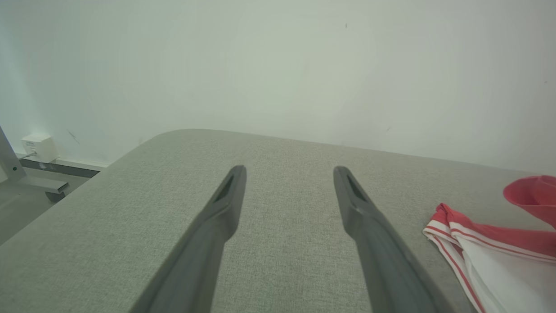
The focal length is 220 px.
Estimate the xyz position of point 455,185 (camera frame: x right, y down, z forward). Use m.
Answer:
(0.305, 0.050, 0.357)

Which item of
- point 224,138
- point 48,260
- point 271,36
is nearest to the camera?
point 48,260

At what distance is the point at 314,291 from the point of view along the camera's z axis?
19.5cm

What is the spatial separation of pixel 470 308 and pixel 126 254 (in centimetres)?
34.1

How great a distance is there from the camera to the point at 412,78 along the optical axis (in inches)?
22.65

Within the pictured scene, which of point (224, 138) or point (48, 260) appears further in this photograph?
point (224, 138)

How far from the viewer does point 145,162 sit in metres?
0.37

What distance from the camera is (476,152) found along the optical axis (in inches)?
25.31

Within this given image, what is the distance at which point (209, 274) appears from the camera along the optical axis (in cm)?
6.5

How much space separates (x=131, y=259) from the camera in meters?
0.21

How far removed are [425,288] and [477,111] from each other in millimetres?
773

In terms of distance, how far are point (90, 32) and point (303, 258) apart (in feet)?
2.68

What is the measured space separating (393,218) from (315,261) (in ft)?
0.41

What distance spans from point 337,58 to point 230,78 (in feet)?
0.97

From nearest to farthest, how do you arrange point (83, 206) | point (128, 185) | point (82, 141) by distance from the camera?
point (83, 206), point (128, 185), point (82, 141)

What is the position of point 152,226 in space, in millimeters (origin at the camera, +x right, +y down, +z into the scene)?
(-144, 81, 248)

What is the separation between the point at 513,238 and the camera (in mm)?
240

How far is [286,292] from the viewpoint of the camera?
19.4 centimetres

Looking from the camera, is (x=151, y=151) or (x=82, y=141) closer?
(x=151, y=151)

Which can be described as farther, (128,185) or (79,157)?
(79,157)

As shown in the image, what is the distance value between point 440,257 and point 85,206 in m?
0.43

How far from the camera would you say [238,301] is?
185 mm

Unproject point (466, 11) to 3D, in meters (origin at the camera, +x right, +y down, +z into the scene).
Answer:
(0.452, -0.349, 0.498)
